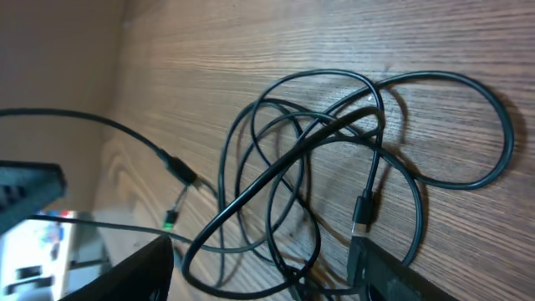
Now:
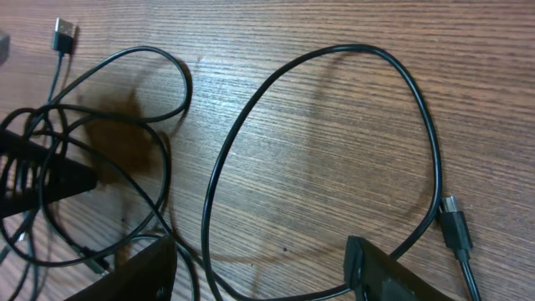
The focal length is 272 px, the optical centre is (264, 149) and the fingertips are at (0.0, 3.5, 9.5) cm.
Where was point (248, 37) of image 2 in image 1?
[467, 34]
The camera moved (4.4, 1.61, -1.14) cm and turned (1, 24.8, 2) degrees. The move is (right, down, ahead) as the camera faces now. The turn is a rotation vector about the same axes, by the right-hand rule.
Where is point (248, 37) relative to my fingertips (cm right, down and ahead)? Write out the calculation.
Same point in image 1: (467, 34)
Lens distortion: small
Without the rotation = (467, 34) rotated by (-1, -24.8, -2) degrees = (318, 56)
Shift in x = 318 - 248 = 70 px
Pixels from centre = 318 - 264 = 54 px
Depth = (focal length * move right - pixels from centre * move ahead) / shift = (272 * 4.4 - 54 * (-1.14)) / 70 = (1196.8 - (-61.56)) / 70 = 1258.36 / 70 = 18.0 cm
Right of the camera = (x - centre x) * depth / focal length = (248 - 264) * 18.0 / 272 = -1.1 cm
Down from the camera = (y - centre y) * depth / focal length = (37 - 149) * 18.0 / 272 = -7.4 cm
Offset = (right, down, depth) - fingertips = (-1.1, -7.4, 18.0) - (0.0, 3.5, 9.5) = (-1.1, -10.9, 8.5) cm
Is that point where the fingertips would close? no
